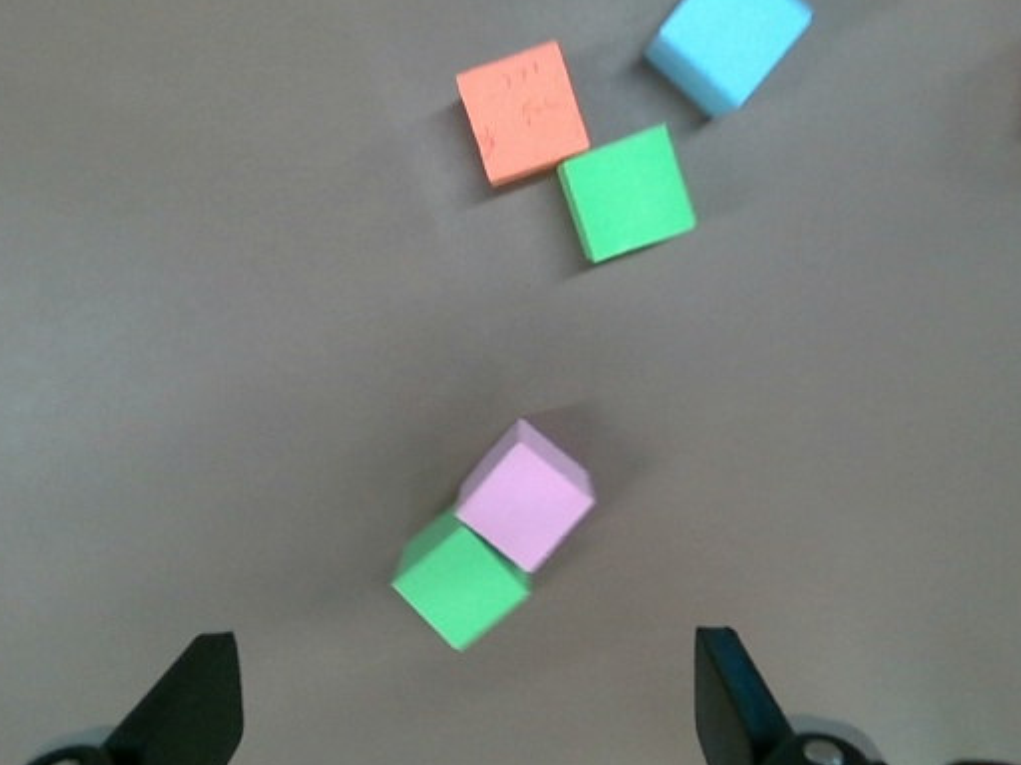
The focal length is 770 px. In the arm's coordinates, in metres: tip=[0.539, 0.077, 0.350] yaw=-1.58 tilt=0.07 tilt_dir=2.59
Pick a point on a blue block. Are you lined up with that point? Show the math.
Blue block: at (738, 20)
Going straight down, the gripper lands at: (516, 360)
Gap right in the image ≈ 0.124 m
Gap up in the image ≈ 0.194 m
Image right, in the arm's axes = (cos(yaw), sin(yaw)) = (cos(-1.58), sin(-1.58)) = (-0.009, -1.000)
Image up, in the arm's axes = (-sin(yaw), cos(yaw)) = (1.000, -0.009)
Move = gap right · image right + gap up · image up = 0.124 · (-0.009, -1.000) + 0.194 · (1.000, -0.009) = (0.193, -0.126) m
Goal = tip + move = (0.539, 0.077) + (0.193, -0.126) = (0.732, -0.049) m
Length of the move = √(0.193² + (-0.126)²) = 0.230 m
Lined up (within 0.02 m)? 0.230 ≥ 0.02, so no
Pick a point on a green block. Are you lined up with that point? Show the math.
Green block: at (627, 192)
Going straight down, the gripper lands at: (516, 360)
Gap right in the image ≈ 0.065 m
Gap up in the image ≈ 0.105 m
Image right, in the arm's axes = (cos(yaw), sin(yaw)) = (cos(-1.58), sin(-1.58)) = (-0.009, -1.000)
Image up, in the arm's axes = (-sin(yaw), cos(yaw)) = (1.000, -0.009)
Move = gap right · image right + gap up · image up = 0.065 · (-0.009, -1.000) + 0.105 · (1.000, -0.009) = (0.104, -0.066) m
Goal = tip + move = (0.539, 0.077) + (0.104, -0.066) = (0.643, 0.011) m
Length of the move = √(0.104² + (-0.066)²) = 0.123 m
Lined up (within 0.02 m)? 0.123 ≥ 0.02, so no
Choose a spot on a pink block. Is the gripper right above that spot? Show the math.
Pink block: at (525, 495)
Going straight down, the gripper lands at: (516, 360)
Gap right in the image ≈ 0.006 m
Gap up in the image ≈ -0.072 m
Image right, in the arm's axes = (cos(yaw), sin(yaw)) = (cos(-1.58), sin(-1.58)) = (-0.009, -1.000)
Image up, in the arm's axes = (-sin(yaw), cos(yaw)) = (1.000, -0.009)
Move = gap right · image right + gap up · image up = 0.006 · (-0.009, -1.000) + (-0.072) · (1.000, -0.009) = (-0.072, -0.005) m
Goal = tip + move = (0.539, 0.077) + (-0.072, -0.005) = (0.467, 0.072) m
Length of the move = √((-0.072)² + (-0.005)²) = 0.072 m
Lined up (within 0.02 m)? 0.072 ≥ 0.02, so no
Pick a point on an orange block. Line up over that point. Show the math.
Orange block: at (521, 100)
Going straight down, the gripper lands at: (516, 360)
Gap right in the image ≈ 0.008 m
Gap up in the image ≈ 0.155 m
Image right, in the arm's axes = (cos(yaw), sin(yaw)) = (cos(-1.58), sin(-1.58)) = (-0.009, -1.000)
Image up, in the arm's axes = (-sin(yaw), cos(yaw)) = (1.000, -0.009)
Move = gap right · image right + gap up · image up = 0.008 · (-0.009, -1.000) + 0.155 · (1.000, -0.009) = (0.155, -0.009) m
Goal = tip + move = (0.539, 0.077) + (0.155, -0.009) = (0.694, 0.068) m
Length of the move = √(0.155² + (-0.009)²) = 0.155 m
Already lined up (within 0.02 m)? 0.155 ≥ 0.02, so no
